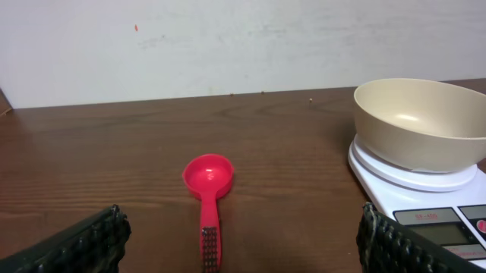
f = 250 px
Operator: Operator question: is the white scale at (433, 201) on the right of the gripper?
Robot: Yes.
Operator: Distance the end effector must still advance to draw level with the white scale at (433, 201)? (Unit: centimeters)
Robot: 14.3 cm.
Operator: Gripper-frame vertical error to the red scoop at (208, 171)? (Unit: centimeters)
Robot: 12.1 cm down.
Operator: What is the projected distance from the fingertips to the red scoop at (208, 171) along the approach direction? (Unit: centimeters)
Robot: 21.3 cm.
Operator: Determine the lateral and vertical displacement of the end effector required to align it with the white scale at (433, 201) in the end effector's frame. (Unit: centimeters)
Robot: 21.1 cm to the right, then 11.3 cm down.
